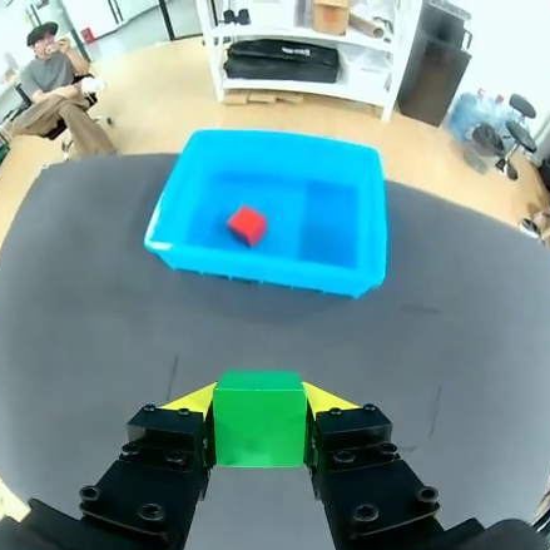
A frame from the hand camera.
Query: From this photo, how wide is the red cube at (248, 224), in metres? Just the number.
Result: 0.039
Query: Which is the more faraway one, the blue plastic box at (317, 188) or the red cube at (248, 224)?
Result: blue plastic box
